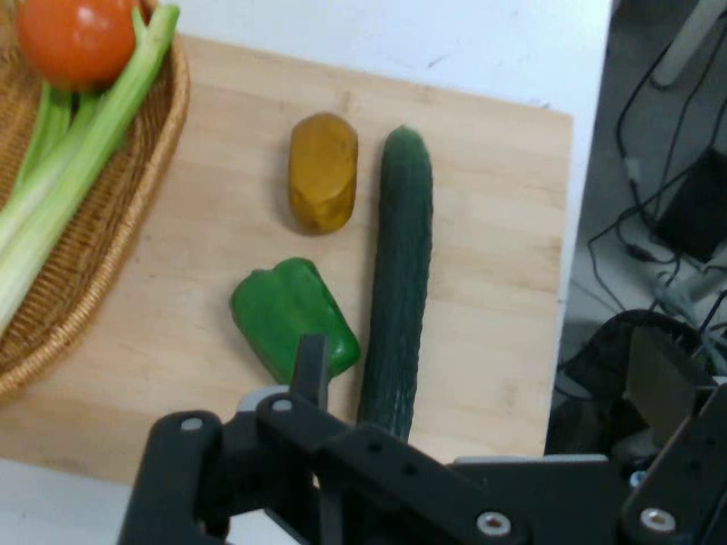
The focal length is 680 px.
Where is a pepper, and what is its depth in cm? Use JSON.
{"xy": [289, 317], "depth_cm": 42.7}
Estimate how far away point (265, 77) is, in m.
0.570
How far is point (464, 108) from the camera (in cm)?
57.6
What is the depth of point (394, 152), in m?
0.516
